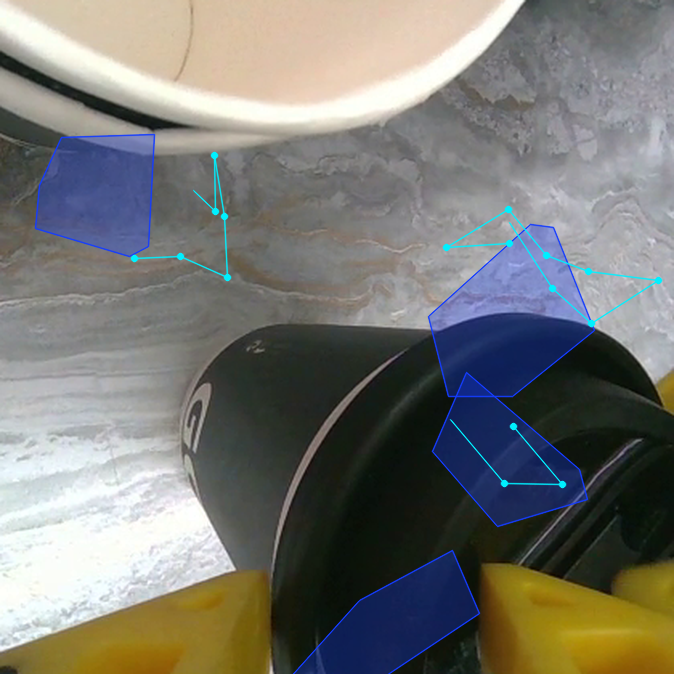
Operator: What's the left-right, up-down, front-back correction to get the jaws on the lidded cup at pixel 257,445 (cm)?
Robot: left: 2.2 centimetres / up: 0.4 centimetres / forward: 3.6 centimetres
